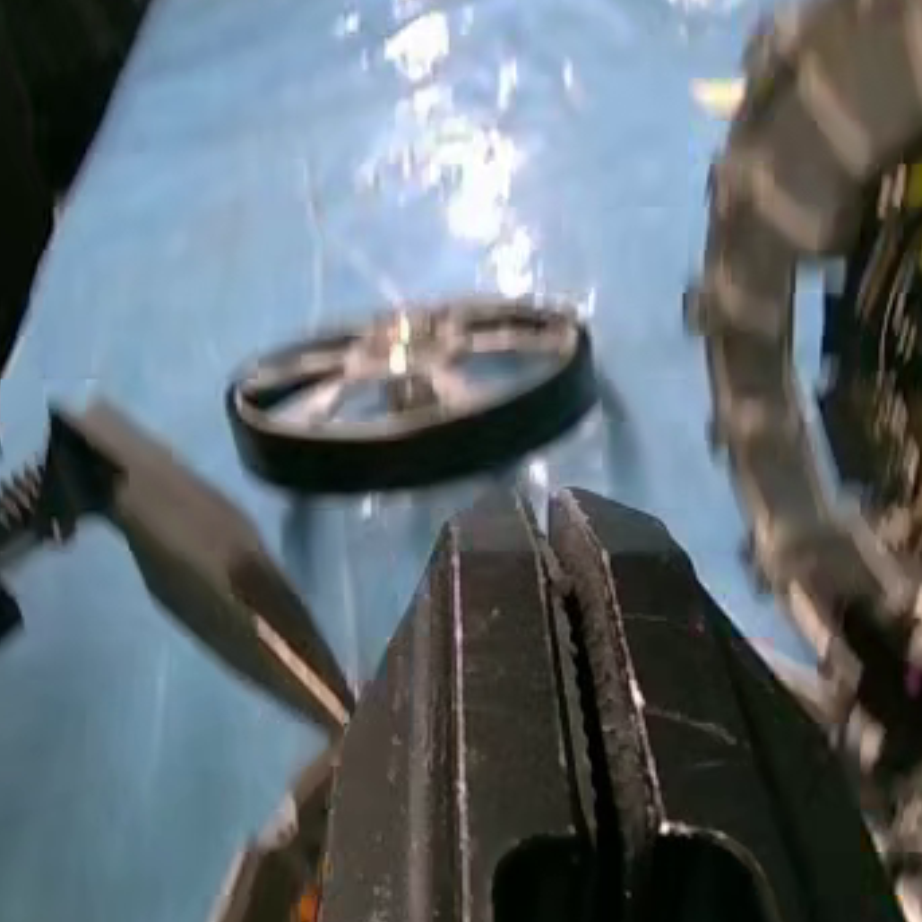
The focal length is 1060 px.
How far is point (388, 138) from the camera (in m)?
0.434
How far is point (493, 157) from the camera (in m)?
0.384
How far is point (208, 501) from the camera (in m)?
0.175
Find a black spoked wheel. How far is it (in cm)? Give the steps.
Location: (439, 393)
Edge pixels: (237, 441), (589, 353)
Size in the image = √((589 - 237)² + (441 - 353)²) = 363 px
True size ≈ 8.2 cm
Depth = focal length × true size / size in the image = 1060 × 8.2 / 363 = 23.9 cm
